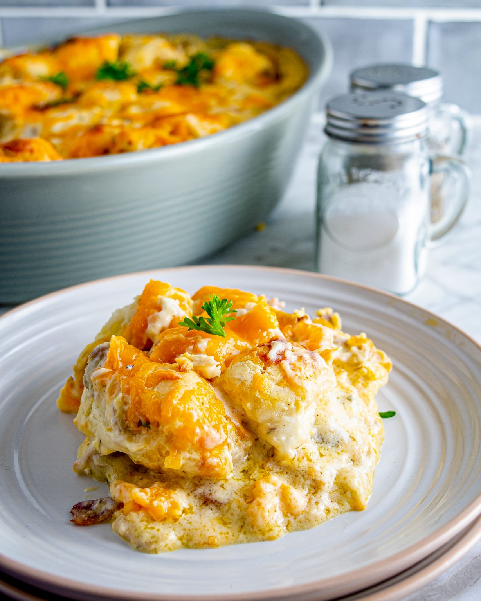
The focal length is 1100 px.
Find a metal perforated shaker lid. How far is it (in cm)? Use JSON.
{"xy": [375, 117], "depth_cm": 48.8}
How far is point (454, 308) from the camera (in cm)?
51.9
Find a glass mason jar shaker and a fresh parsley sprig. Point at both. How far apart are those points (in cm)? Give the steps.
Glass mason jar shaker: pixel (381, 191), depth ≈ 50.9 cm
Fresh parsley sprig: pixel (214, 317), depth ≈ 38.4 cm
Offset in the image plane ≈ 9.3 cm
Depth offset = 50.9 - 38.4 = 12.5 cm
Straight-line distance = sqrt(offset in the image plane^2 + depth offset^2) = sqrt(9.3^2 + 12.5^2) = 15.6 cm
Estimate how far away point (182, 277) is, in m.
0.48
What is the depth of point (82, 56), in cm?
63.4
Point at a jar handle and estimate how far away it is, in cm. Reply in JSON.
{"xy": [456, 199], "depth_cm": 55.6}
